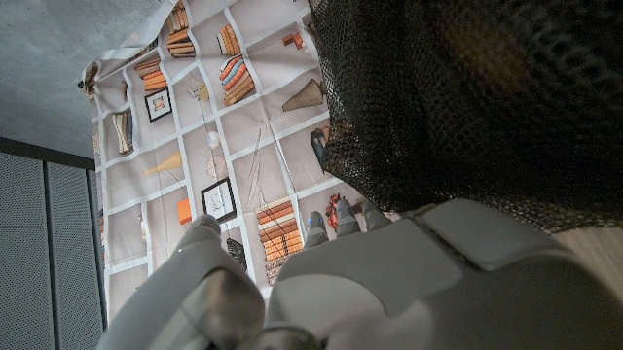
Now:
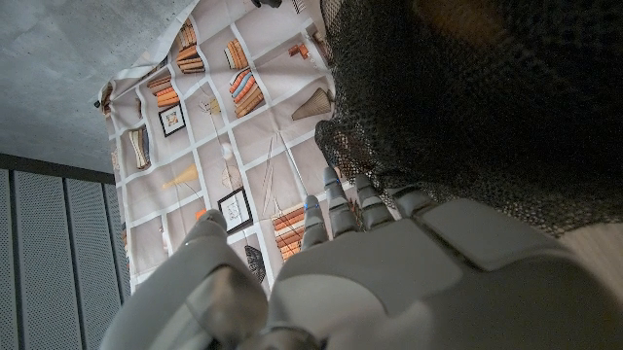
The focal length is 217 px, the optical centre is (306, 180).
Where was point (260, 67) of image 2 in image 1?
[252, 55]
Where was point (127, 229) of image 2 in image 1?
[104, 217]
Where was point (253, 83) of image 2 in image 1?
[244, 70]
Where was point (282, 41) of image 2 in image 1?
[277, 29]
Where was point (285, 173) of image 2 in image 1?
[273, 165]
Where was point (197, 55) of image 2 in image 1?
[188, 39]
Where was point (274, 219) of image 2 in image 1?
[259, 212]
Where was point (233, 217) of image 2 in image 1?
[216, 208]
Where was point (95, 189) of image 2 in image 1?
[79, 175]
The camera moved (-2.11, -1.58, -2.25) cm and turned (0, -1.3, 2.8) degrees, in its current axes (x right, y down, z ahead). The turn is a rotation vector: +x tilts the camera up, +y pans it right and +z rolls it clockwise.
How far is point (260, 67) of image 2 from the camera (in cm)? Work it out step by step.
In image 1: (252, 55)
Lens distortion: small, but non-square pixels can throw off triangulation
Estimated depth ≈ 72.8 cm
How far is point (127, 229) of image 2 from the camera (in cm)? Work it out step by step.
In image 1: (104, 217)
Lens distortion: small
Corrected for the turn = (104, 217) rotated by (0, 1.3, -2.8) degrees = (115, 226)
Disparity in x = 115 - 127 = -12 px
Pixels from centre = 115 - 306 = -191 px
Depth = (focal length * move right - pixels from centre * move ahead) / disparity = (217 * (-2.11) - (-191) * (-2.25)) / (-12) = (-457.87 - 429.75) / (-12) = -887.62 / (-12) = 74.0 cm
